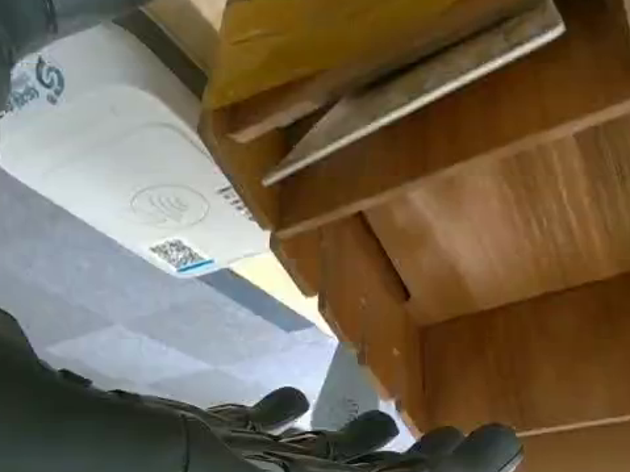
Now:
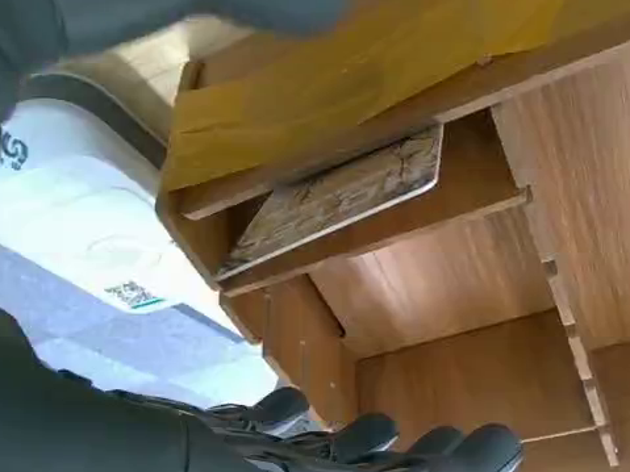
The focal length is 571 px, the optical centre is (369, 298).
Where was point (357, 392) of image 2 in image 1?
[422, 364]
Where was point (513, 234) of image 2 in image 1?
[614, 173]
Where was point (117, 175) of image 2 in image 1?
[160, 108]
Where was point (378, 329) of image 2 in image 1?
[446, 290]
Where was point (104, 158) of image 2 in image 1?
[146, 88]
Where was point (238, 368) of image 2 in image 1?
[289, 357]
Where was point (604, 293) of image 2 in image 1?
out of view
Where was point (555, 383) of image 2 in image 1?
out of view
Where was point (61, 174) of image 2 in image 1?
[99, 107]
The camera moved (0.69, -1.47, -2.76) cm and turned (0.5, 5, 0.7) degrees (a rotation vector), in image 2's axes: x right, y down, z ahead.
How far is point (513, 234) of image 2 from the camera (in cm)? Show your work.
Match in image 1: (614, 173)
Lens distortion: small
Without the rotation = (614, 173) rotated by (-0.5, -5, -0.7) degrees = (555, 180)
Shift in y = 180 - 234 = -54 px
Pixels from centre = 180 - 298 = -118 px
Depth = (focal length * move down - pixels from centre * move ahead) / shift = (571 * (-1.47) - (-118) * (-2.76)) / (-54) = (-839.37 - 325.68) / (-54) = -1165.05 / (-54) = 21.6 cm
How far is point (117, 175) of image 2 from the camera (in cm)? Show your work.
Match in image 1: (160, 108)
Lens distortion: small
Without the rotation = (160, 108) rotated by (-0.5, -5, -0.7) degrees = (100, 110)
Shift in y = 110 - 175 = -65 px
Pixels from centre = 110 - 298 = -188 px
Depth = (focal length * move down - pixels from centre * move ahead) / shift = (571 * (-1.47) - (-188) * (-2.76)) / (-65) = (-839.37 - 518.88) / (-65) = -1358.25 / (-65) = 20.9 cm
